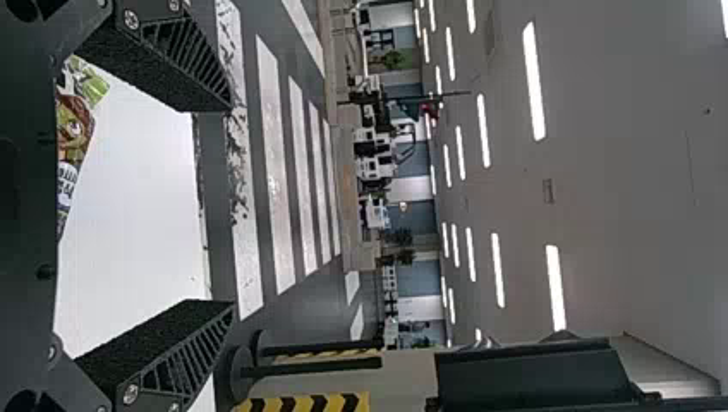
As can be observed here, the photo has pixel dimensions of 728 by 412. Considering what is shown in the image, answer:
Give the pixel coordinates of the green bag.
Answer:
(76,129)

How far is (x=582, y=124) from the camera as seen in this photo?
10.360 feet

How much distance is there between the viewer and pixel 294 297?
3.593 meters

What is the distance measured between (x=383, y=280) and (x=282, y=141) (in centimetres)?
1072.4

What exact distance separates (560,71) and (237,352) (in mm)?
3581

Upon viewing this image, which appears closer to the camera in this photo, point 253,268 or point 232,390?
point 232,390

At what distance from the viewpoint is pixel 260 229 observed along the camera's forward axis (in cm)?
288.5

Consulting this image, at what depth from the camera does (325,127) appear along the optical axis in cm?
609.0

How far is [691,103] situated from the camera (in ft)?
6.579

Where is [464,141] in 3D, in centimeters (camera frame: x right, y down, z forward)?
(208.6, -138.8, 823.2)

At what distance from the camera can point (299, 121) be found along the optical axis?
175.24 inches

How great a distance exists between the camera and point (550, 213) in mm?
3995

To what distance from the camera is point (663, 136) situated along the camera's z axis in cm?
222.9

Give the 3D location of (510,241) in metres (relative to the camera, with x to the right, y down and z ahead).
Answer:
(2.082, 0.544, 5.503)

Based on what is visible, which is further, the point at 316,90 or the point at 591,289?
the point at 316,90

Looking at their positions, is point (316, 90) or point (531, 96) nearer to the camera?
point (531, 96)

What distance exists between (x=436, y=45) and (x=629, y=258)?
925.4cm

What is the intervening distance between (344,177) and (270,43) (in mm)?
3948
